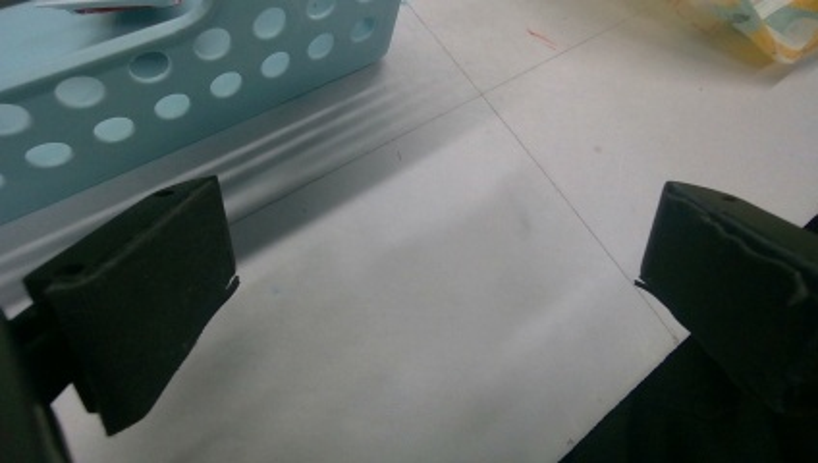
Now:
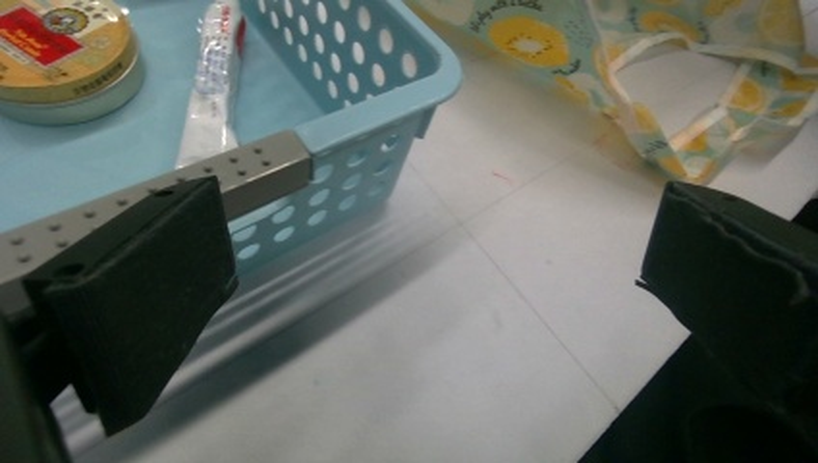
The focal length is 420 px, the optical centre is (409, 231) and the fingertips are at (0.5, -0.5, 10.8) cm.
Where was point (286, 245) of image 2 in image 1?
[237, 108]
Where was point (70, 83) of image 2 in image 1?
out of view
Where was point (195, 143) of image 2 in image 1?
out of view
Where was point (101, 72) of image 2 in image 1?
out of view
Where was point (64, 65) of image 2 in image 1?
out of view
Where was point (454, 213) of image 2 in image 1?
[473, 80]
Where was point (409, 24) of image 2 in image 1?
out of view
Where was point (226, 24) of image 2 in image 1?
out of view
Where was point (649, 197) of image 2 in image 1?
[735, 74]
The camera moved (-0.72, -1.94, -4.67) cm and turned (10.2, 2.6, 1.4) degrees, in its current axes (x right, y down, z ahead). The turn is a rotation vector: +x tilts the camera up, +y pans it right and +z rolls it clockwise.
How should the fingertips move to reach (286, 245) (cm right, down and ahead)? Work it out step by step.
Same point in image 1: (237, 108)
Lens distortion: small
With the camera's turn undone = (237, 108) rotated by (-10.2, -2.6, -1.4) degrees = (219, 189)
Disparity in x = 219 − 286 = -67 px
Pixels from centre = 219 − 409 = -190 px
Depth = (focal length × move right − pixels from centre × move ahead) / disparity = (420 × (-0.72) − (-190) × (-4.67)) / (-67) = (-302.4 − 887.3) / (-67) = -1189.7 / (-67) = 17.8 cm
Right of the camera = (x − centre x) × depth / focal length = (286 − 409) × 17.8 / 420 = -5.2 cm
Down from the camera = (y − centre y) × depth / focal length = (245 − 231) × 17.8 / 420 = 0.6 cm
Offset = (right, down, depth) − fingertips = (-5.2, 0.6, 17.8) − (0.5, -0.5, 10.8) = (-5.7, 1.1, 7.0) cm
Between the fingers? no
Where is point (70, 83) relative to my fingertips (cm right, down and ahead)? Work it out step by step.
Same point in image 1: out of view, so can't triangulate
Depth by eye ≈ 17.6 cm
Right of the camera ≈ -14.4 cm
Down from the camera ≈ -6.3 cm
Offset = (right, down, depth) − fingertips = (-14.4, -6.3, 17.6) − (0.5, -0.5, 10.8) = (-14.9, -5.8, 6.8) cm
Between the fingers? no
